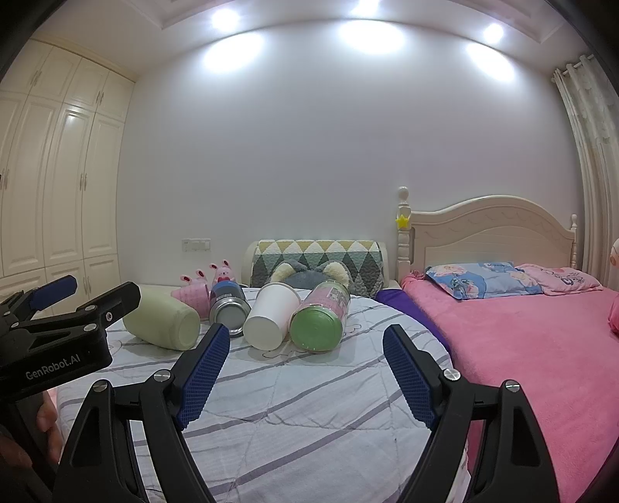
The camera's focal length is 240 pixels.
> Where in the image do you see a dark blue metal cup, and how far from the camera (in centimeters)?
(229, 308), 32.6 cm
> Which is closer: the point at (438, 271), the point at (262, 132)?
point at (438, 271)
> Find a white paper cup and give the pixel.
(271, 316)
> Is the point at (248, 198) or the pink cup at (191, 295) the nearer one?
pink cup at (191, 295)
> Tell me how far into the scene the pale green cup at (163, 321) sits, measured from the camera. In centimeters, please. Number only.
25.7
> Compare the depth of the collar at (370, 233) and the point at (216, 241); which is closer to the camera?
No collar in this image
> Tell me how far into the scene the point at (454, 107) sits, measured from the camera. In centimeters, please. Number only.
108.0
